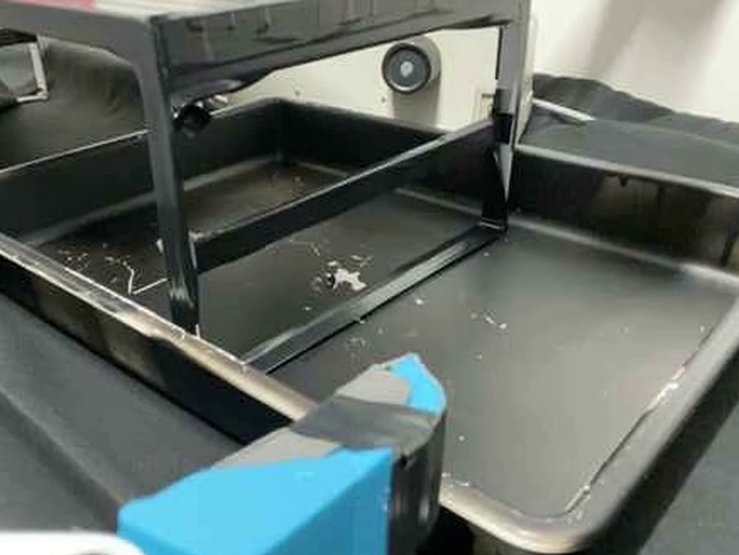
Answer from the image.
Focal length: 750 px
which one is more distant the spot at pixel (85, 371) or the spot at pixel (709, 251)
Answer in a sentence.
Between the spot at pixel (709, 251) and the spot at pixel (85, 371), the one that lies farther from the camera is the spot at pixel (709, 251).
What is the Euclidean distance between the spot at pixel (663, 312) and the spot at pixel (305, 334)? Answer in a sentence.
The distance separating the spot at pixel (663, 312) and the spot at pixel (305, 334) is roughly 17.9 cm.
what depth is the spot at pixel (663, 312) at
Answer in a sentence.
From the viewpoint of this photo, the spot at pixel (663, 312) is 38.6 cm away.
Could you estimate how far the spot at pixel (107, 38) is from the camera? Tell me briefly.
The spot at pixel (107, 38) sits 25.1 cm from the camera.
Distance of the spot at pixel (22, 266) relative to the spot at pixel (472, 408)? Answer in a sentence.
As the crow flies, the spot at pixel (472, 408) to the spot at pixel (22, 266) is 21.1 cm.
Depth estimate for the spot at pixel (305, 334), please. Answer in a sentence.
From the lens, the spot at pixel (305, 334) is about 34.7 cm away.
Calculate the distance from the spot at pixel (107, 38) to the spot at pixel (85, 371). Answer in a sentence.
The Euclidean distance from the spot at pixel (107, 38) to the spot at pixel (85, 371) measures 14.8 cm.
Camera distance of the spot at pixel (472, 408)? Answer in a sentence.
Seen from the camera, the spot at pixel (472, 408) lies at a depth of 31.3 cm.
